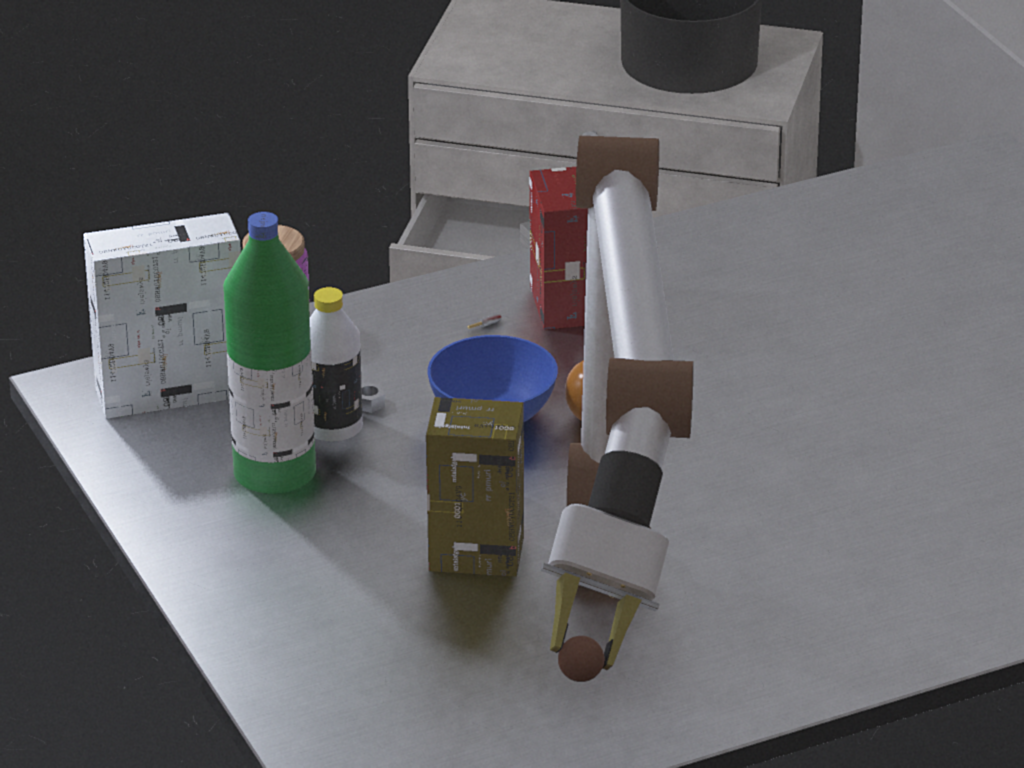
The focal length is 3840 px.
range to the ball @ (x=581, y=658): 3.50m.
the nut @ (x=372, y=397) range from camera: 4.18m.
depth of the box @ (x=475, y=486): 3.87m.
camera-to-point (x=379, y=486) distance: 4.07m.
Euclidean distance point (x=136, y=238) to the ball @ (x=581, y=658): 0.86m.
